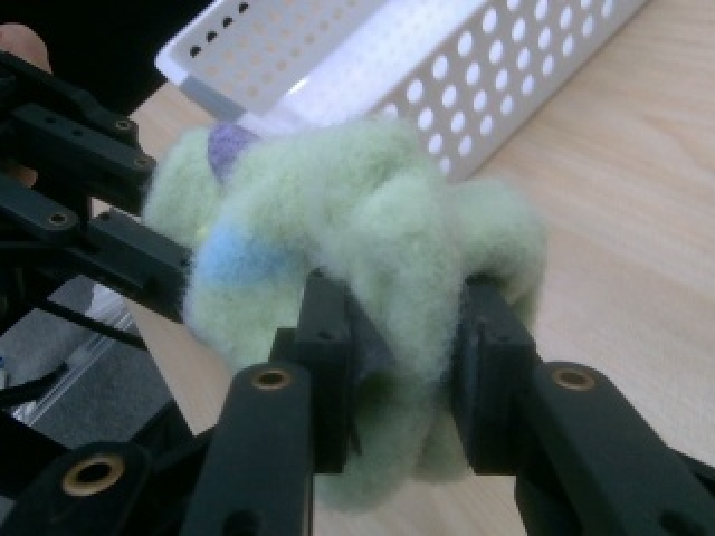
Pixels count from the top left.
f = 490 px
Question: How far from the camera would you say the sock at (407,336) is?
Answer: 8.2 cm.

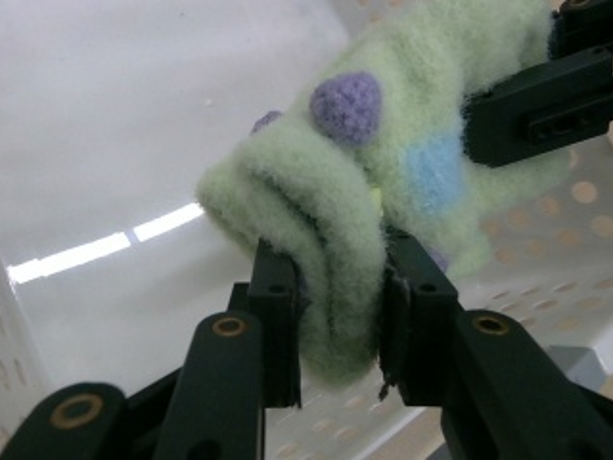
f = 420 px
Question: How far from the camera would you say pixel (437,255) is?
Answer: 9.7 cm.

